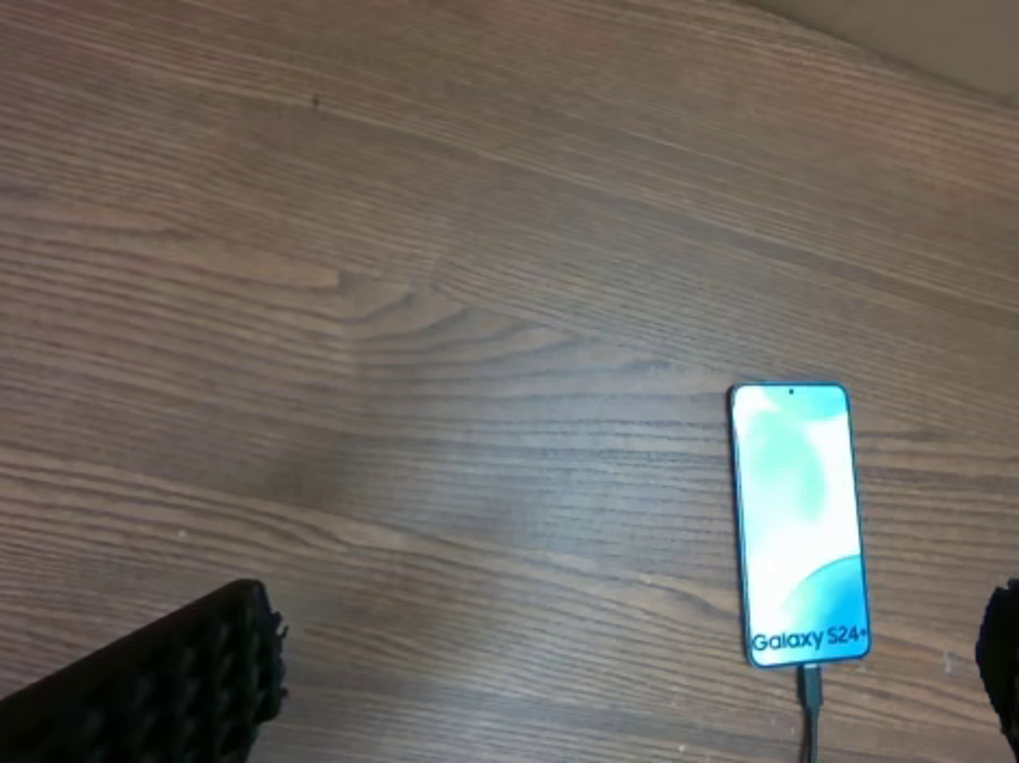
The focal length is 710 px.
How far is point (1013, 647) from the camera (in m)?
0.086
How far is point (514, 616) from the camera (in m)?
0.364
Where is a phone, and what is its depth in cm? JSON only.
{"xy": [792, 417], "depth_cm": 41.3}
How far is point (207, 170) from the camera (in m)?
0.366
